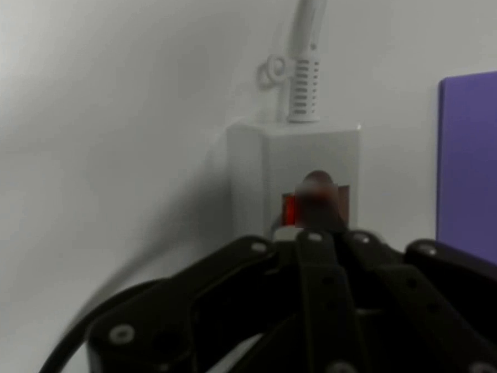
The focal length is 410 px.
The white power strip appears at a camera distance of 16.6 cm.
